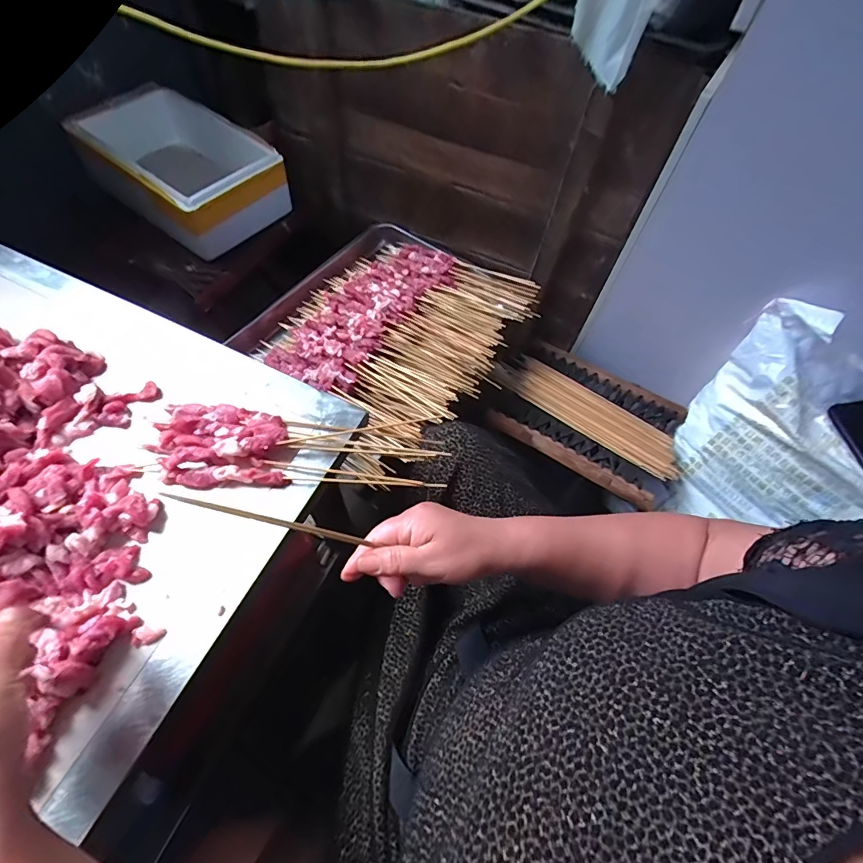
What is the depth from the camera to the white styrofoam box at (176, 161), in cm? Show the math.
Opposite edges: (99, 105), (269, 225)
True size parallel to the image plane ~ 40.5 cm
Apparent size = sqrt((269 - 99)**2 + (225 - 105)**2) = 208 px
Focal length ~ 440 px
Depth = focal length * true size / apparent size = 440 * 40.5 / 208 = 85.7 cm
